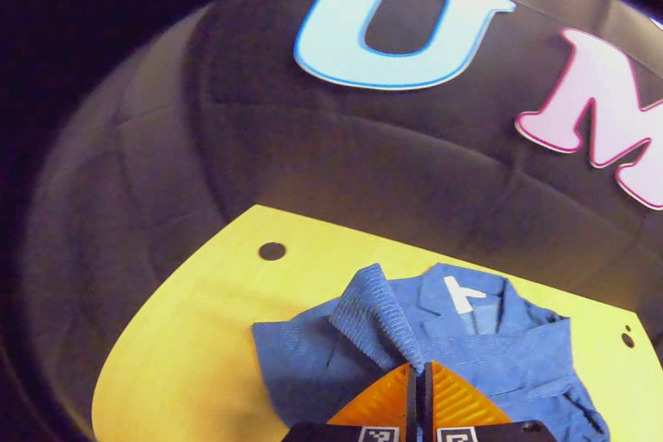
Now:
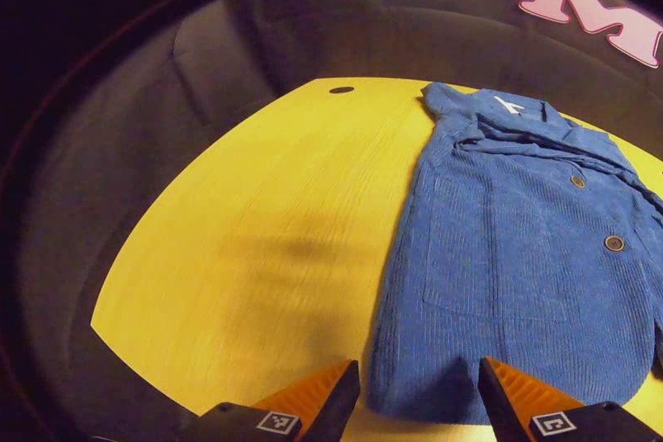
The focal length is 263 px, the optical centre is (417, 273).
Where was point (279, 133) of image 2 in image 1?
[199, 337]
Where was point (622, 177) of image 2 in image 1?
[568, 395]
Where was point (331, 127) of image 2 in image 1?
[251, 350]
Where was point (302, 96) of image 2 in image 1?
[234, 247]
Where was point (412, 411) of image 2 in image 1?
out of view
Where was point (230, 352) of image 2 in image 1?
out of view
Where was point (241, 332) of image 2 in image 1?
out of view
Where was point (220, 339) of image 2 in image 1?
out of view
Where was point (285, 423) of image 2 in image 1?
on the gripper
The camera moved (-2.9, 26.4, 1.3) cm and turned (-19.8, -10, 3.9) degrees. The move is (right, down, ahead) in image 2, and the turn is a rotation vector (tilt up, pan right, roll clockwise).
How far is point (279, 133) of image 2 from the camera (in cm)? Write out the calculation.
Match in image 1: (199, 337)
Lens distortion: too large to triangulate
Estimated depth ≈ 31.5 cm
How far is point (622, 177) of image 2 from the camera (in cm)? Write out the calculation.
Match in image 1: (568, 395)
Lens distortion: too large to triangulate
Estimated depth ≈ 29.4 cm
